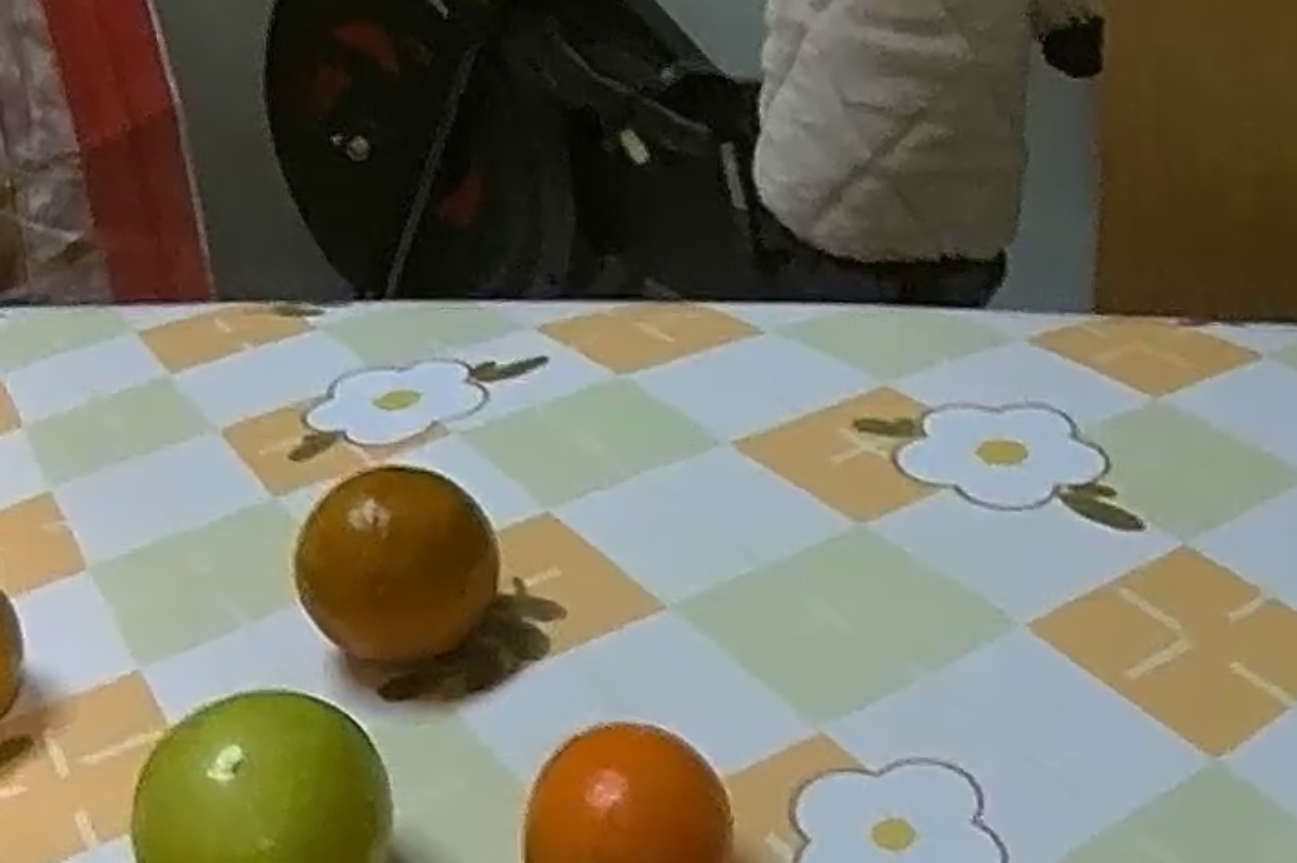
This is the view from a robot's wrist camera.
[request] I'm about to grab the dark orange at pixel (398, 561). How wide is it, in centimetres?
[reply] around 4.4 cm
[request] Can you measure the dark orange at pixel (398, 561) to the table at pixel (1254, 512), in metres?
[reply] around 0.211 m
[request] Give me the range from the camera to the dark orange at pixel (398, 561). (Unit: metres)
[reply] around 0.281 m
